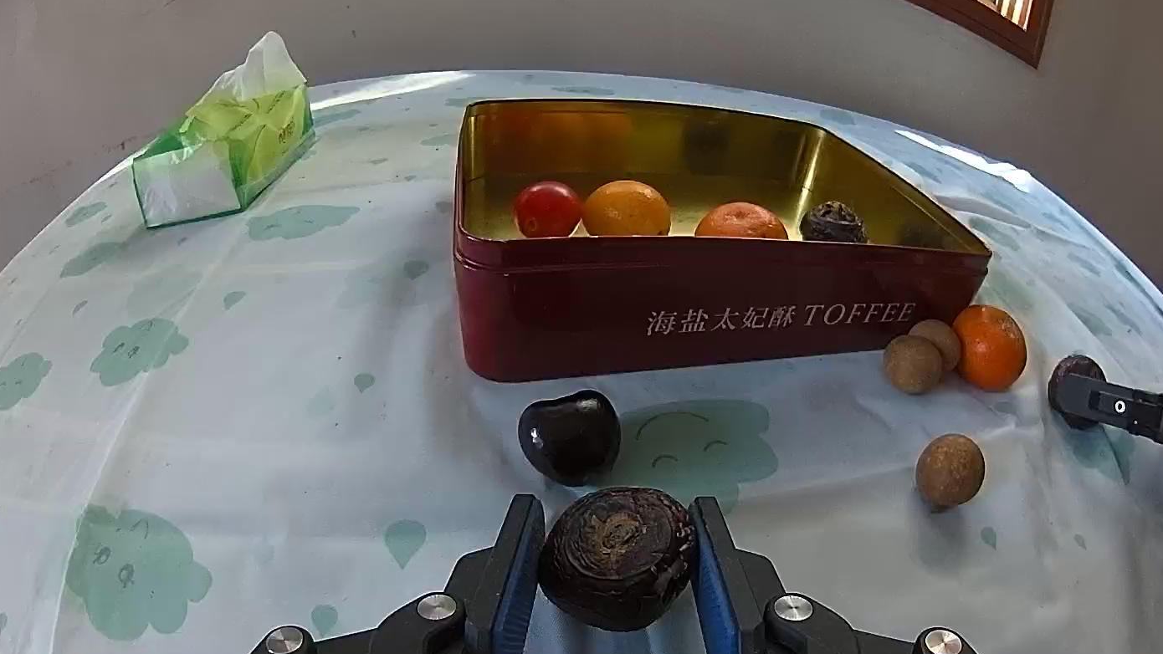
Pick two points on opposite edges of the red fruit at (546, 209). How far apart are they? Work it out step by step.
Actual size: about 3.1 cm
Edge pixels: (514, 209), (582, 209)
Size in pixels = 582 - 514 = 68 px
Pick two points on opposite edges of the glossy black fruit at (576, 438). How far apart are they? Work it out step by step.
Actual size: about 2.7 cm
Edge pixels: (523, 452), (621, 428)
Size in pixels = sqrt((621 - 523)^2 + (452 - 428)^2) = 101 px
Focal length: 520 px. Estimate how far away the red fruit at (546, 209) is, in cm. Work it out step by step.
Distance = focal length * actual size / size in pixels = 520 * 3.1 / 68 = 23.7 cm
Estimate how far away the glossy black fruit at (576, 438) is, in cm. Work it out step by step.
Distance = focal length * actual size / size in pixels = 520 * 2.7 / 101 = 13.9 cm
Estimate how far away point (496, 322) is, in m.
0.153
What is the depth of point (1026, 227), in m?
0.405
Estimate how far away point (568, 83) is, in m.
0.513
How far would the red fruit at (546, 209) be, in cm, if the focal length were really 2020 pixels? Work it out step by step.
Distance = focal length * actual size / size in pixels = 2020 * 3.1 / 68 = 92.1 cm
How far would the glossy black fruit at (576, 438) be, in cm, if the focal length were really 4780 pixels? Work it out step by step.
Distance = focal length * actual size / size in pixels = 4780 * 2.7 / 101 = 127.8 cm
